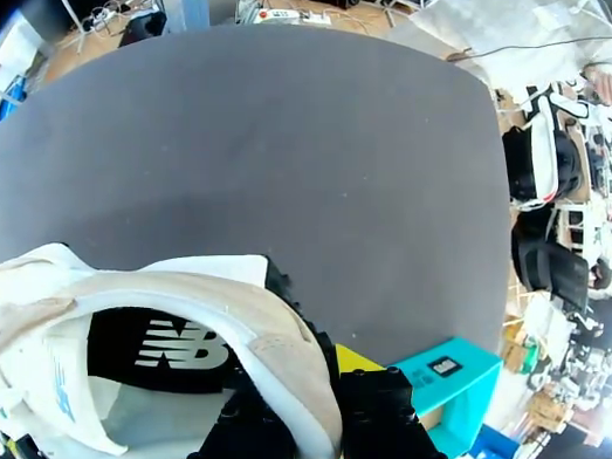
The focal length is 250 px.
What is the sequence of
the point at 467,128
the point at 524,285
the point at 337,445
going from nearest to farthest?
the point at 337,445 < the point at 467,128 < the point at 524,285

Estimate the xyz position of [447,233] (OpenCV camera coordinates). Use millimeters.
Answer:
(271, 3, 422)

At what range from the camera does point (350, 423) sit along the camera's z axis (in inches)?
2.32

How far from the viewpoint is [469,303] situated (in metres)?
0.45

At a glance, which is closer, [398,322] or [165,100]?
[165,100]

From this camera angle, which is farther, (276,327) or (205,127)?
(205,127)

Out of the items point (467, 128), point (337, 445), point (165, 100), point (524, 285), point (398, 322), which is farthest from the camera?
point (524, 285)

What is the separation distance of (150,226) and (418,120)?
18.91 inches

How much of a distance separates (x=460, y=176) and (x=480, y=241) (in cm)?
15.5

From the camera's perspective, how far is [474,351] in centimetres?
36.5

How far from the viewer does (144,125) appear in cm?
28.6

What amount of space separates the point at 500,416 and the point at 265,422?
13.567 ft

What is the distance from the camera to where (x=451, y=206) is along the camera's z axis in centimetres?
42.3

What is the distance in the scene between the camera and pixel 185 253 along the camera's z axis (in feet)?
1.01

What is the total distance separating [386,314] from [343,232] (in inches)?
6.47

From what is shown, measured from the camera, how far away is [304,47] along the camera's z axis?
13.49 inches

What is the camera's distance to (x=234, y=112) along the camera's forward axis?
1.054ft

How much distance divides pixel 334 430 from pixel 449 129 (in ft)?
1.77

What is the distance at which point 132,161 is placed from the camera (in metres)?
0.28

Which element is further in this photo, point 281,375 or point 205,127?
point 205,127

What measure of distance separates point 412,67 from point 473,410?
770 millimetres

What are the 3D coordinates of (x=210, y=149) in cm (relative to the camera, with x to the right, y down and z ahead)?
(-13.4, -11.3, 31.5)

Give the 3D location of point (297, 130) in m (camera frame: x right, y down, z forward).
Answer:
(-0.013, -0.146, 0.345)
